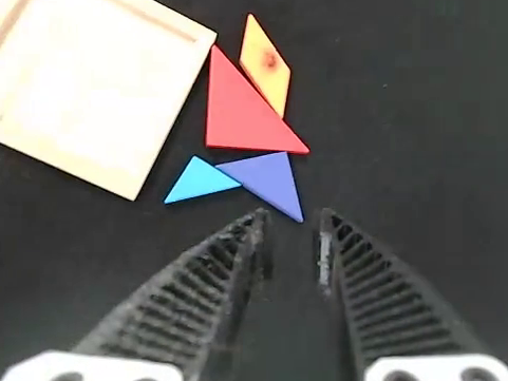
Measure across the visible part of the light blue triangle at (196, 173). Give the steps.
Physical span ≈ 2.5 cm
Edges: (193, 156), (202, 195)
Span in pixels = √((202 - 193)² + (195 - 156)²) = 40 px
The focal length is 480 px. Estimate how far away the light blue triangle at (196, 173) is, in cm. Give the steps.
Depth = focal length × physical span / span in pixels = 480 × 2.5 / 40 = 30.0 cm
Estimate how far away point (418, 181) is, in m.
0.345
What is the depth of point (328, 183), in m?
0.325
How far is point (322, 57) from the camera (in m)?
0.336
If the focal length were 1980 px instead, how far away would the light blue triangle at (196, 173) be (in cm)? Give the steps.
Depth = focal length × physical span / span in pixels = 1980 × 2.5 / 40 = 123.8 cm
